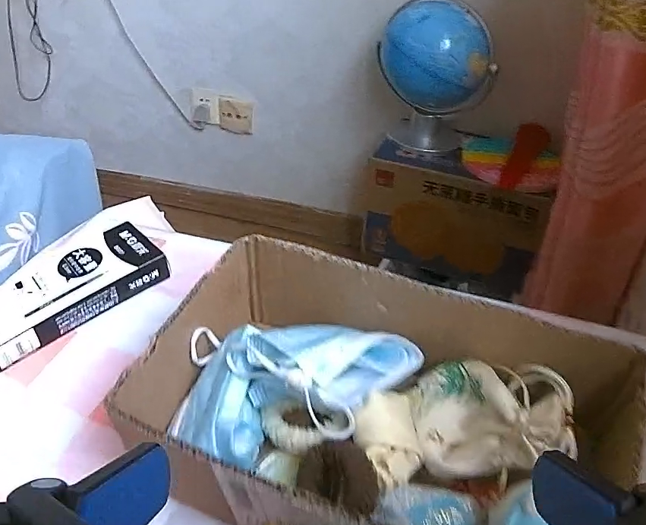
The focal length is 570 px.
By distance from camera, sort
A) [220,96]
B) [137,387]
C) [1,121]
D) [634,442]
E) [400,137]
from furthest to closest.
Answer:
1. [1,121]
2. [220,96]
3. [400,137]
4. [137,387]
5. [634,442]

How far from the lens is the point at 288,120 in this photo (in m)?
1.267

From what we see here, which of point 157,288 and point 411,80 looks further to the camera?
point 411,80

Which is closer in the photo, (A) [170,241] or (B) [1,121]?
(A) [170,241]

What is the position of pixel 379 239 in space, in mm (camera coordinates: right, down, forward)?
(107, -44, 1070)

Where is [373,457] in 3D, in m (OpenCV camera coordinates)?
(0.022, 0.087, 0.244)

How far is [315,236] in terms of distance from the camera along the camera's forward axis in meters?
1.386

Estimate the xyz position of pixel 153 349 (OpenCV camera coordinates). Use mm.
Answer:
(-79, 39, 253)

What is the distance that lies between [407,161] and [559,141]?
1.130ft

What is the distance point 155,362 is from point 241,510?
79 millimetres

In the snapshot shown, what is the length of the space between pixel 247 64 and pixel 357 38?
269 mm

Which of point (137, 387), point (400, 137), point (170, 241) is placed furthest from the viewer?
point (400, 137)

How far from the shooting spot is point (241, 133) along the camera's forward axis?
133.1cm

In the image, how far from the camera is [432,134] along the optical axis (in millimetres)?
1033

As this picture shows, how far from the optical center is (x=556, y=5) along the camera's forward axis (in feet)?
3.032

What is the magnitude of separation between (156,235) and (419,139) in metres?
0.688

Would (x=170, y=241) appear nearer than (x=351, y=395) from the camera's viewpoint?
No

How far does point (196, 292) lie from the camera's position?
0.280 metres

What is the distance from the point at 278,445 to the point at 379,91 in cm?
100.6

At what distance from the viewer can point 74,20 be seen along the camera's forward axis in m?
1.298

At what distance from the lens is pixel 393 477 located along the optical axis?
238 mm

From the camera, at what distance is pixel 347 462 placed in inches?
9.75

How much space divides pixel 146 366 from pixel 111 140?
1394 mm
